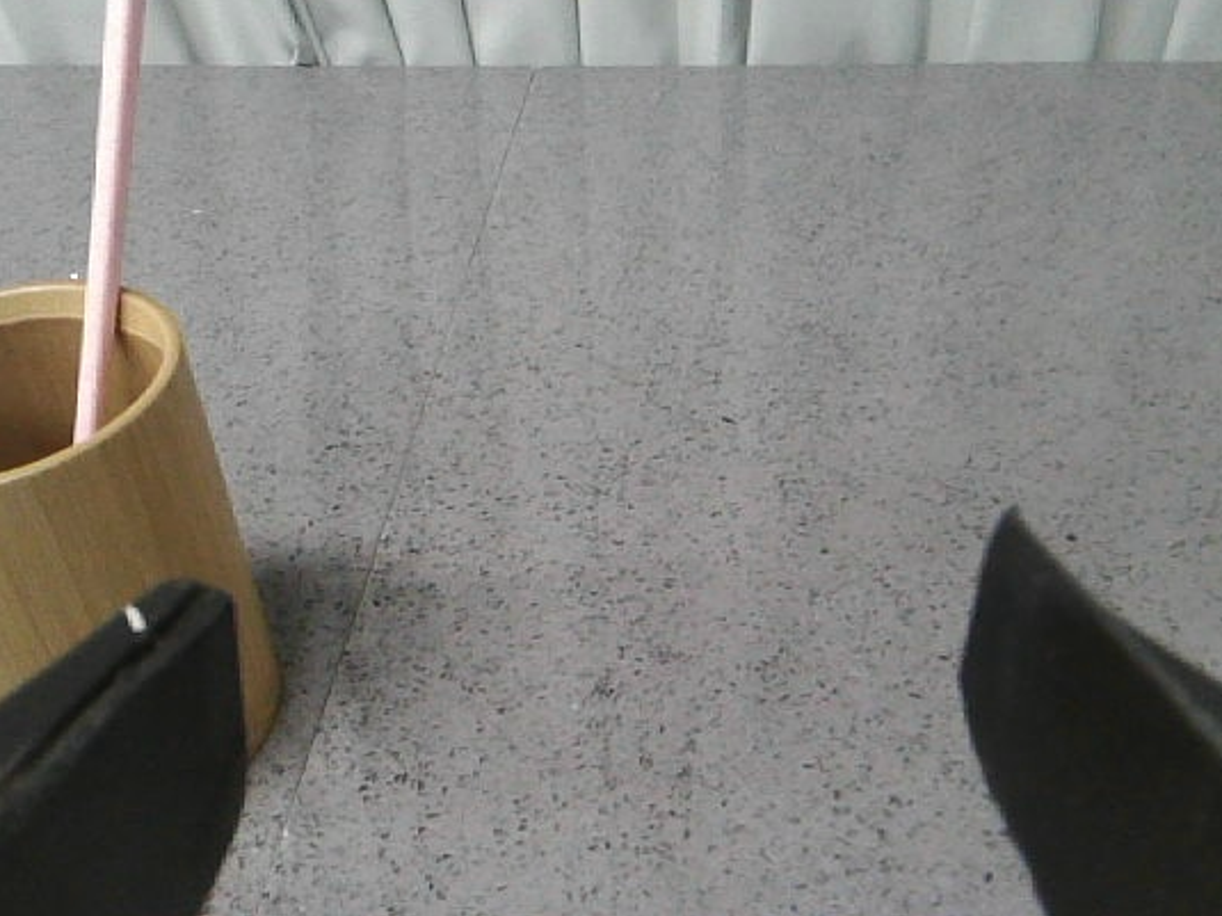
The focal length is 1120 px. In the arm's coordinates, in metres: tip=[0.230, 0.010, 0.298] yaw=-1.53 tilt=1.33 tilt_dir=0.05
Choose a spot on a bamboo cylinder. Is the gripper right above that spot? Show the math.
Bamboo cylinder: pixel (44, 485)
Where the gripper would land: below the image
Offset right in the image: about -0.121 m
Offset up in the image: about 0.103 m
Image right, in the arm's axes = (cos(yaw), sin(yaw)) = (cos(-1.53), sin(-1.53)) = (0.041, -0.999)
Image up, in the arm's axes = (-sin(yaw), cos(yaw)) = (0.999, 0.041)
Move = offset right * image right + offset up * image up = -0.121 * (0.041, -0.999) + 0.103 * (0.999, 0.041) = (0.098, 0.125) m
New position = tip + move = (0.230, 0.010) + (0.098, 0.125) = (0.328, 0.135) m
Distance to move = sqrt(0.098^2 + 0.125^2) = 0.159 m
Lined up (within 0.02 m)? 0.159 >= 0.02, so no
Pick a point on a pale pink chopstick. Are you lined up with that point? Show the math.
Pale pink chopstick: pixel (113, 165)
Where the gripper would land: below the image
Offset right in the image: about -0.117 m
Offset up in the image: about 0.174 m
Image right, in the arm's axes = (cos(yaw), sin(yaw)) = (cos(-1.53), sin(-1.53)) = (0.041, -0.999)
Image up, in the arm's axes = (-sin(yaw), cos(yaw)) = (0.999, 0.041)
Move = offset right * image right + offset up * image up = -0.117 * (0.041, -0.999) + 0.174 * (0.999, 0.041) = (0.169, 0.124) m
New position = tip + move = (0.230, 0.010) + (0.169, 0.124) = (0.399, 0.134) m
Distance to move = sqrt(0.169^2 + 0.124^2) = 0.210 m
Lined up (within 0.02 m)? 0.210 >= 0.02, so no
